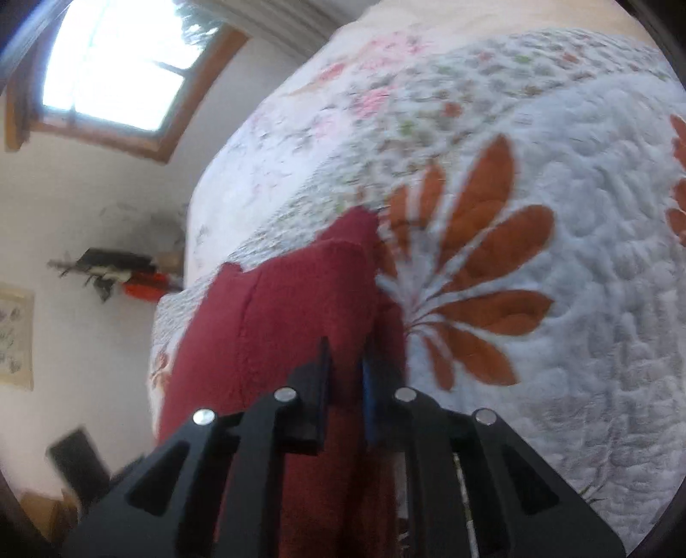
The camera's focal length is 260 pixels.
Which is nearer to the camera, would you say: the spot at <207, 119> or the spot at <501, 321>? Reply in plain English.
It looks like the spot at <501, 321> is nearer.
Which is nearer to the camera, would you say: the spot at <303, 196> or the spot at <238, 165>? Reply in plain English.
It looks like the spot at <303, 196> is nearer.
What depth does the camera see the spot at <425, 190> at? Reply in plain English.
Its depth is about 14.6 cm.
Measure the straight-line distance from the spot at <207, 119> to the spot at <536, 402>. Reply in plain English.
approx 205.4 cm
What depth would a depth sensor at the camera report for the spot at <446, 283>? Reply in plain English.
Somewhere near 14.1 cm.
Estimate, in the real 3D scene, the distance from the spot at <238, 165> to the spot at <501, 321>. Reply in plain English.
approx 104.5 cm
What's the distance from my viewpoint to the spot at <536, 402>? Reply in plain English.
It's about 10.7 cm away.
